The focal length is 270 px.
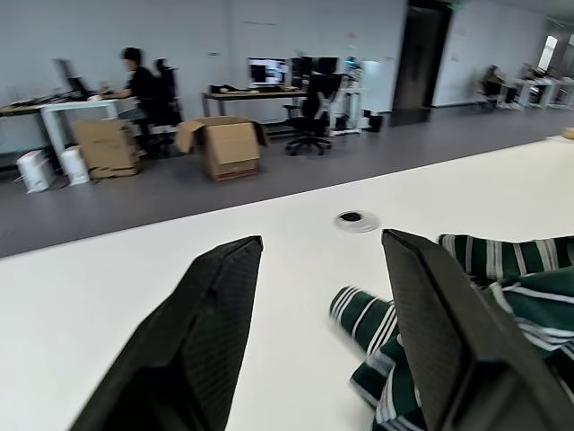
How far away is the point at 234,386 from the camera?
0.07m

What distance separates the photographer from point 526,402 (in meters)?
0.04

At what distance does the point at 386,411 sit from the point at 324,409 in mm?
56

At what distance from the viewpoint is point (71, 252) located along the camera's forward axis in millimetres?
397

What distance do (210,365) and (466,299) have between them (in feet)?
0.20

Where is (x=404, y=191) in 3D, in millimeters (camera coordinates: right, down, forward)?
(222, -80, 555)

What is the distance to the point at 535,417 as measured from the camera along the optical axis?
0.129 ft

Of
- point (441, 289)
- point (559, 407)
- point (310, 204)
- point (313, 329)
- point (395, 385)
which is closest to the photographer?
point (559, 407)

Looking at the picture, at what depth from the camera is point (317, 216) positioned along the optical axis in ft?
1.55

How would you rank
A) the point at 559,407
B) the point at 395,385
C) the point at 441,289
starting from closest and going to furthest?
the point at 559,407
the point at 441,289
the point at 395,385

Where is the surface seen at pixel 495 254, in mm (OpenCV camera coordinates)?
(199, 24, 273)

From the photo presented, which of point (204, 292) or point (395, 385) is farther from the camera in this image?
point (395, 385)

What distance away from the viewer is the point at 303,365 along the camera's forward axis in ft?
0.77

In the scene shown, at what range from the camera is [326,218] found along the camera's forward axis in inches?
18.33

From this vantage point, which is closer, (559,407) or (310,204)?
(559,407)

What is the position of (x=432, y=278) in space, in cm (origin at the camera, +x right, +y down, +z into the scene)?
(3.2, 1.1, 6.3)

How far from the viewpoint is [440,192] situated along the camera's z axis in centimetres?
55.3

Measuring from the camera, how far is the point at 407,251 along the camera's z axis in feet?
0.24

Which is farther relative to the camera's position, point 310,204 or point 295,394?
point 310,204

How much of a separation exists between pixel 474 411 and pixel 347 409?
0.606ft

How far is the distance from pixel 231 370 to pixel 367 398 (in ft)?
0.53

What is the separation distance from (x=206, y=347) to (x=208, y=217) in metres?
0.44

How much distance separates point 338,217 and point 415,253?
400mm
